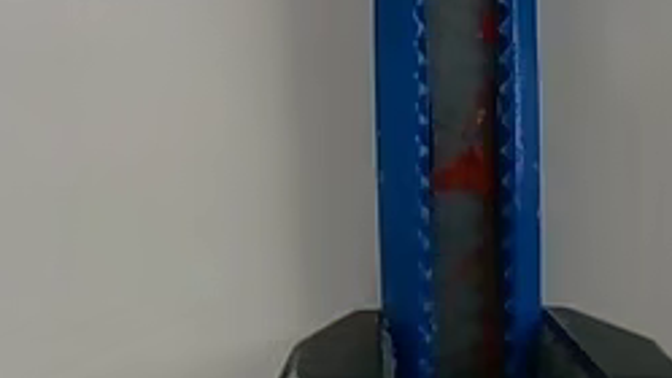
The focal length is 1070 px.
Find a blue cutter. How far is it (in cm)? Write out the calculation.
Pixel: (457, 93)
Edge pixels: (375, 127), (537, 125)
Size in pixels = sqrt((537 - 375)^2 + (127 - 125)^2) = 162 px
Physical size ≈ 1.4 cm
Depth = focal length * physical size / size in pixels = 1070 * 1.4 / 162 = 9.2 cm
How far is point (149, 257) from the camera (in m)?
0.10
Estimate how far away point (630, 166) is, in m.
0.10
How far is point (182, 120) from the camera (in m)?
0.10
